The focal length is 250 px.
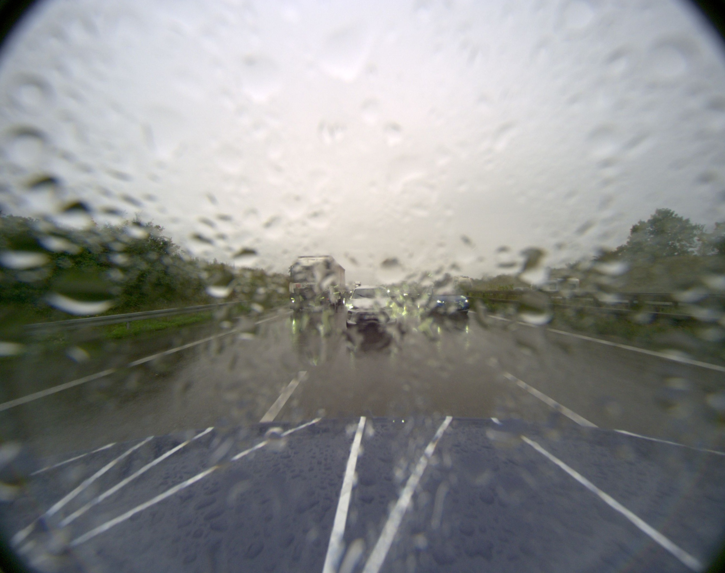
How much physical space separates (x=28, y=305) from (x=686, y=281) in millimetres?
49625

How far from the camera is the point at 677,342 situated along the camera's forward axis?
5592mm

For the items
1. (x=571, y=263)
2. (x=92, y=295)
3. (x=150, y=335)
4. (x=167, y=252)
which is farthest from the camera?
(x=571, y=263)

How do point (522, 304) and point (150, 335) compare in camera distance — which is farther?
point (522, 304)

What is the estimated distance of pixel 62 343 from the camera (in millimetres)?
7722

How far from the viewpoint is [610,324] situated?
753 centimetres

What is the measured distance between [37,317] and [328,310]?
1275 centimetres

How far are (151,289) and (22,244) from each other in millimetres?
5277

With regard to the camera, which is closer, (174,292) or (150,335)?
(150,335)

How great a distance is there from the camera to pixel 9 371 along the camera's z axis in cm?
615

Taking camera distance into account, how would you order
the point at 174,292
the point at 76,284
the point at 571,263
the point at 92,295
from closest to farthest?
the point at 76,284
the point at 92,295
the point at 174,292
the point at 571,263

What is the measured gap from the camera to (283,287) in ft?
141

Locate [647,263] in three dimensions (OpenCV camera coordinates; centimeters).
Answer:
(3921, -355, 3518)

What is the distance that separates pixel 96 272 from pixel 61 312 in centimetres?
214

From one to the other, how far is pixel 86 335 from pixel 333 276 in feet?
44.4

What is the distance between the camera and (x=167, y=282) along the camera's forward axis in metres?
16.1

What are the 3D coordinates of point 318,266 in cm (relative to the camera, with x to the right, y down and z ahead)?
(-303, -153, 1698)

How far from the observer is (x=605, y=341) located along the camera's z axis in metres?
7.20

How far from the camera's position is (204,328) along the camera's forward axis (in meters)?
14.0

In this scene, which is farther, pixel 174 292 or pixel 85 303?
pixel 174 292

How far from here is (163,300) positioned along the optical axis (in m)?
16.1

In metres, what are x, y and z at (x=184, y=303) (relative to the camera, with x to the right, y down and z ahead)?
(-12.57, 1.02, 17.84)

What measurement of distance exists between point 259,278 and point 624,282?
4816 centimetres
